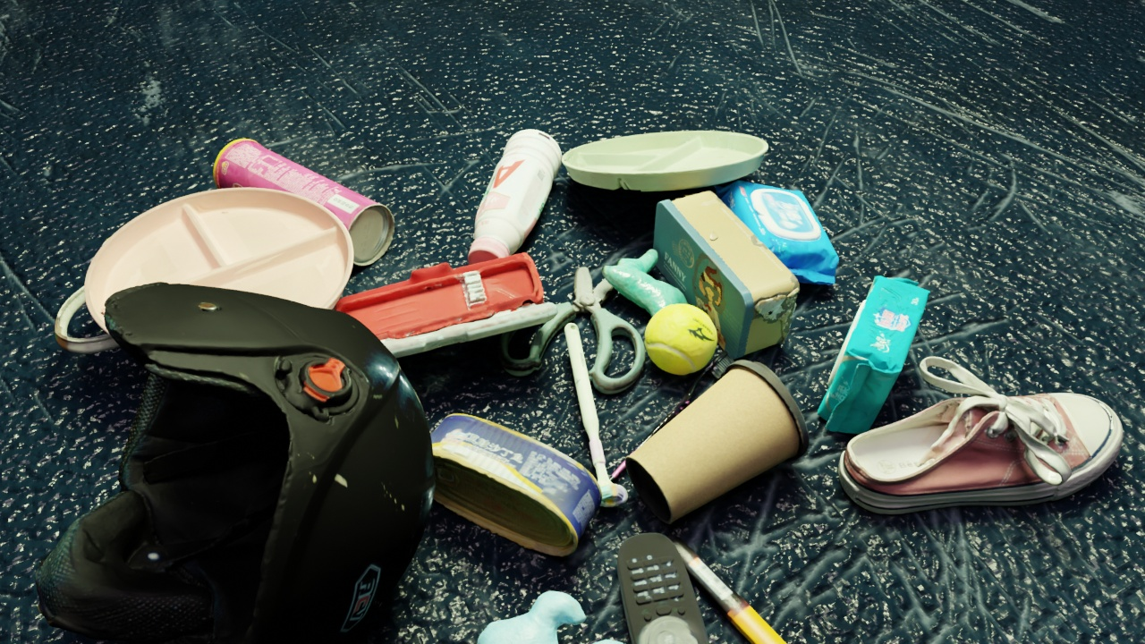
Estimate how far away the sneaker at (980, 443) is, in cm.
65.4
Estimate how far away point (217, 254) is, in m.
0.74
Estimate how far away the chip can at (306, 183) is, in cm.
89.2
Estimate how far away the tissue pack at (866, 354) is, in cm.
71.4
